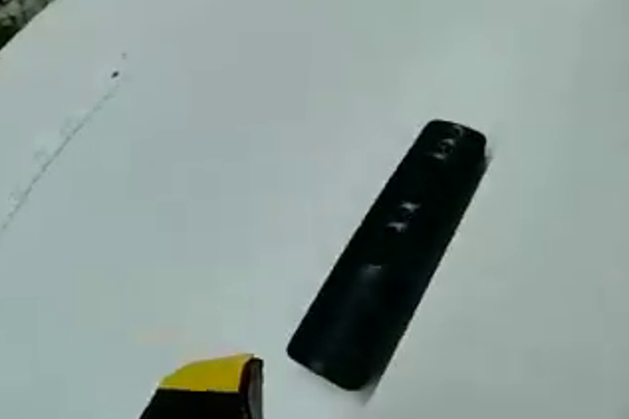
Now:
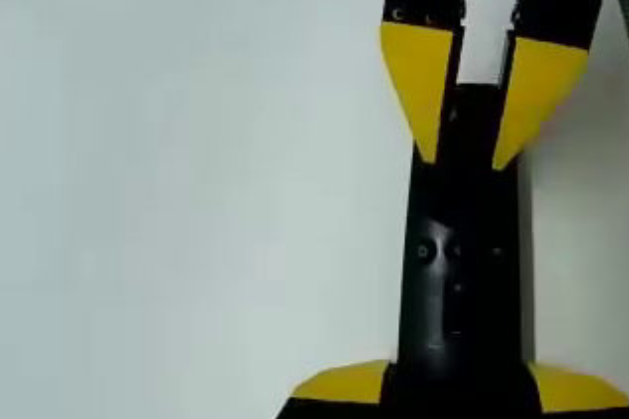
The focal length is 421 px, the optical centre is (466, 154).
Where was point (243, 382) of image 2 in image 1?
[546, 381]
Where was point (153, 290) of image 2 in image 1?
[457, 292]
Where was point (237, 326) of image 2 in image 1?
[549, 336]
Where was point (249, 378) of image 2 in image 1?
[553, 378]
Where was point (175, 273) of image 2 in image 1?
[486, 282]
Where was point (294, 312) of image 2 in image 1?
[601, 332]
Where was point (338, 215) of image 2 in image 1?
out of view
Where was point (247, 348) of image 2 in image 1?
[555, 354]
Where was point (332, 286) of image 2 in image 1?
out of view
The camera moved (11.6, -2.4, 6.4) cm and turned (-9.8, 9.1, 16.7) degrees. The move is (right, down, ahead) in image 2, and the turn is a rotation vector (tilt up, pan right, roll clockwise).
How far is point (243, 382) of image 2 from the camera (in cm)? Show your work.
Same point in image 1: (546, 381)
Lens distortion: too large to triangulate
Estimated depth ≈ 12.5 cm
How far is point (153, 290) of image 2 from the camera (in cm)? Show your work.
Same point in image 1: (457, 292)
Lens distortion: too large to triangulate
Estimated depth ≈ 14.0 cm
